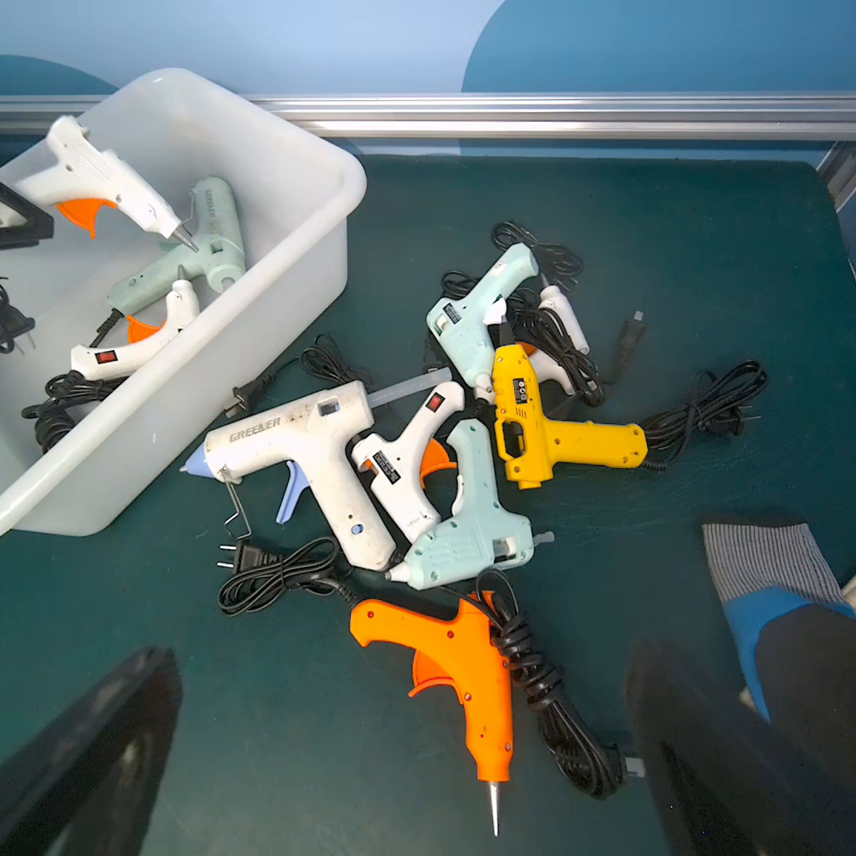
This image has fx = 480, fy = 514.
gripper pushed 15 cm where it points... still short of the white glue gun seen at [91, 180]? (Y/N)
Y.
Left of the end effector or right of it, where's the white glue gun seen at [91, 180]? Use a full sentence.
Horizontally, the white glue gun seen at [91, 180] is offset from the gripper to the left.
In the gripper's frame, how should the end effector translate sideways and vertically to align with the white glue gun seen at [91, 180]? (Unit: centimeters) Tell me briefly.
Go 22.3 cm left and 6.9 cm up.
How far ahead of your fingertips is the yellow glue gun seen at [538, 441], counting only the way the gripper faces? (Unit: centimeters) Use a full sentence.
The forward offset of the yellow glue gun seen at [538, 441] from the gripper's fingertips along the gripper's pointing direction is 27.2 cm.
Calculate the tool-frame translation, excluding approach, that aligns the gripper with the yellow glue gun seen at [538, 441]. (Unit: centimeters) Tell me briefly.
It's 11.4 cm right and 10.9 cm down.
